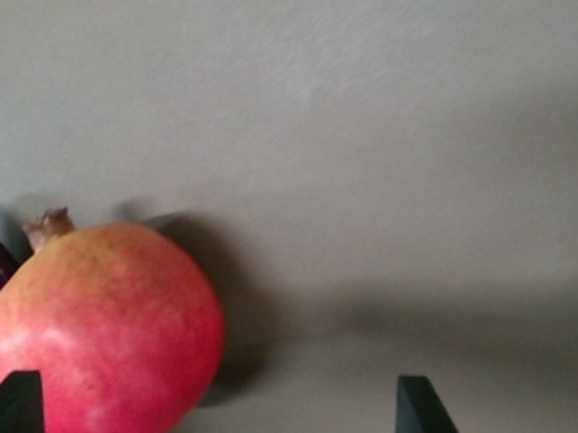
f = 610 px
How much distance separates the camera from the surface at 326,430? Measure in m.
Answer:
Roughly 0.231 meters
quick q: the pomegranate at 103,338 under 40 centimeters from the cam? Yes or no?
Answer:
Yes
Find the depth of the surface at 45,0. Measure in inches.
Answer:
Roughly 9.2 inches
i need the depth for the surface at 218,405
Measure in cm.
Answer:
Roughly 24.8 centimeters
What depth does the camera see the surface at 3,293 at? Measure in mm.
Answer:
Roughly 194 millimeters
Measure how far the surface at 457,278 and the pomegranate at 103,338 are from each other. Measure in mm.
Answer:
Roughly 113 millimeters
